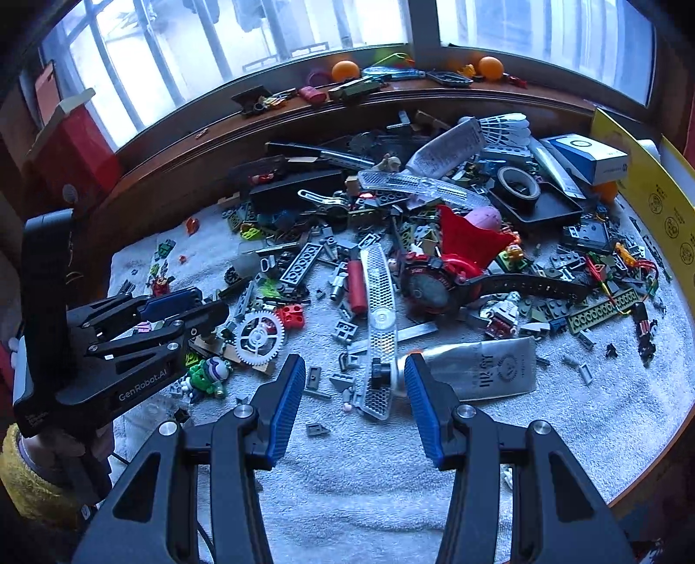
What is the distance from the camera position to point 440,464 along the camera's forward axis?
6.4 cm

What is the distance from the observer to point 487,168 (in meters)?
0.236

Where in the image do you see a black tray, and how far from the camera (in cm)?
[551,208], 20.6 cm

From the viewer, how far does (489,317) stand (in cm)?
16.7

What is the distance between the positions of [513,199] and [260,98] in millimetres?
318

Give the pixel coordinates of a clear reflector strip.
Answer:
[379,304]

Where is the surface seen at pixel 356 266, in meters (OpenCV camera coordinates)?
(0.002, -0.018, 0.192)

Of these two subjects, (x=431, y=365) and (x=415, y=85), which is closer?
(x=431, y=365)

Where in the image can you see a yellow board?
(651, 191)

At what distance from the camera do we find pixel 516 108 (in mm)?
235

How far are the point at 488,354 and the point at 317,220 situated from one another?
183 millimetres

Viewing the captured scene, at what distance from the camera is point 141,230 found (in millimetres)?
313

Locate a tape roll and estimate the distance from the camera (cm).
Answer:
(519, 182), 21.6 cm

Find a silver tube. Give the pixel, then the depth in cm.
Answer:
(473, 369), 14.1 cm

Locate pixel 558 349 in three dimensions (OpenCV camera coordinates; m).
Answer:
(0.149, 0.042, 0.148)

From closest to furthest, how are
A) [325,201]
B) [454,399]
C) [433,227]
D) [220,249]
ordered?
[454,399]
[433,227]
[325,201]
[220,249]

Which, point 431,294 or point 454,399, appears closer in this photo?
point 454,399

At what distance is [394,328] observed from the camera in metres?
0.171

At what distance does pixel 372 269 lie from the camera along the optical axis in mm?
196

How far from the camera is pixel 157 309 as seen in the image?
0.167 metres

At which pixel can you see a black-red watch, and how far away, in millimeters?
[428, 286], 159 millimeters

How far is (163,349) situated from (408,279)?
152 mm

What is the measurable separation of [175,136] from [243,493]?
50.4cm
